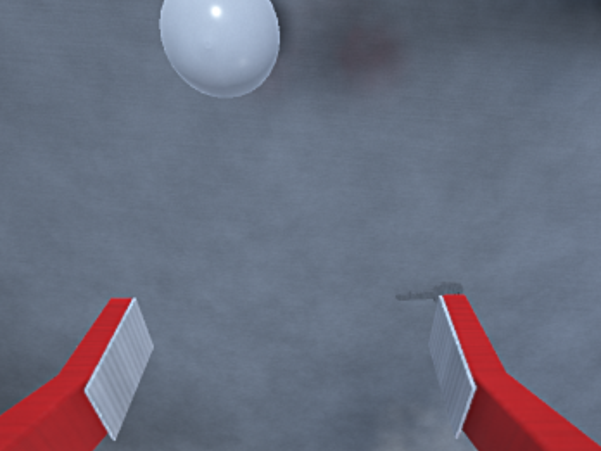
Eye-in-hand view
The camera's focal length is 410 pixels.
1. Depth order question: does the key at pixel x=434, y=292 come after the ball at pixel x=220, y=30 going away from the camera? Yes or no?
yes
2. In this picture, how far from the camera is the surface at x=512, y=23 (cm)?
22.9
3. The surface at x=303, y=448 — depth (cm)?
45.0
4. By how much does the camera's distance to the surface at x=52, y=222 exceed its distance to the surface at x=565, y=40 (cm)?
8.0
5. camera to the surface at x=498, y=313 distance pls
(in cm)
33.2
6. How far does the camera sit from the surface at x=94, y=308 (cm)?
35.4
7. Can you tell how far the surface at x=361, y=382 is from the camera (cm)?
38.6
